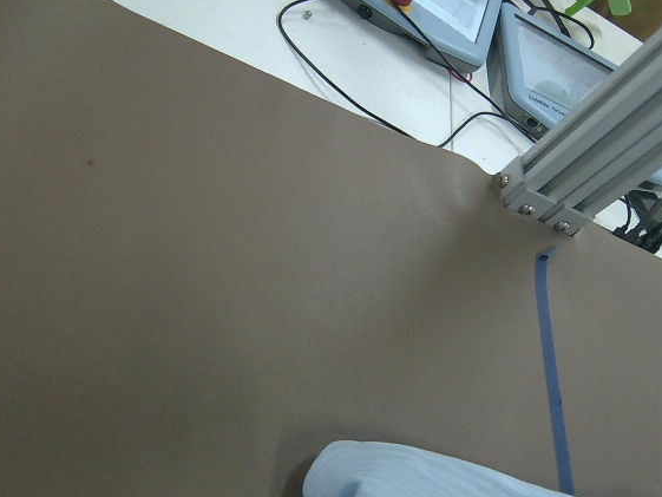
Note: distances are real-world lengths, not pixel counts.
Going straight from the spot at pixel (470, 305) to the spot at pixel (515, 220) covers 9 centimeters.
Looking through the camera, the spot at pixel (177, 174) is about 28 centimeters away.
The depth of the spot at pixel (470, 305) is 33 centimeters.
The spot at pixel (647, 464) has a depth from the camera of 32 centimeters.
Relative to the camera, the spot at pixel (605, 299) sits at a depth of 39 centimeters.
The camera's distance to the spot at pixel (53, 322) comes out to 22 centimeters.
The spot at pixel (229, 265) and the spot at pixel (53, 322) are 8 centimeters apart.
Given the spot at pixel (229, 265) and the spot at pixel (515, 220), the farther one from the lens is the spot at pixel (515, 220).
